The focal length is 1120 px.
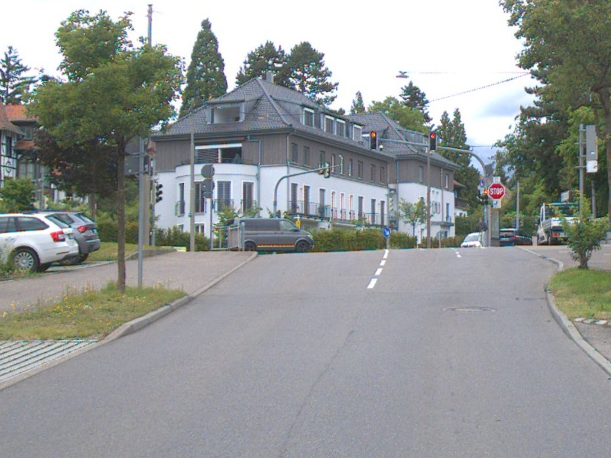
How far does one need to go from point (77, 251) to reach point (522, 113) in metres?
45.0

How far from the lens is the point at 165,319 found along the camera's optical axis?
17.1 meters

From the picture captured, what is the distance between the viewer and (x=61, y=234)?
28.6m

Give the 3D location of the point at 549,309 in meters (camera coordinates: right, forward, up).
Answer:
(3.74, 16.95, -1.19)

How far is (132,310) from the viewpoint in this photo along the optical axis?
1707cm

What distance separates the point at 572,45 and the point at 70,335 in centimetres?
836

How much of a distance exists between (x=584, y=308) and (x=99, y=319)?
6.77m

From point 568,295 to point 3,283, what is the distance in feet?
42.0

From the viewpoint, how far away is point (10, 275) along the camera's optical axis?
26.5m

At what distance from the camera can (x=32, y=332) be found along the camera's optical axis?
14.6 metres

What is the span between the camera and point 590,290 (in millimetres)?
17977

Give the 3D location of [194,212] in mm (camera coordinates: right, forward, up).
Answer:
(-7000, 72464, 1023)

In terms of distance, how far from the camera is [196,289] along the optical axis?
2343cm

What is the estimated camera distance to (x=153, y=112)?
17.7m

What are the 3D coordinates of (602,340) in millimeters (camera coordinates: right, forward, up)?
(3486, 12875, -1254)

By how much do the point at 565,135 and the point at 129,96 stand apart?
52387mm

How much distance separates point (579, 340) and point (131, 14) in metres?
9.40

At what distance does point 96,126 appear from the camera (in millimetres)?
17667
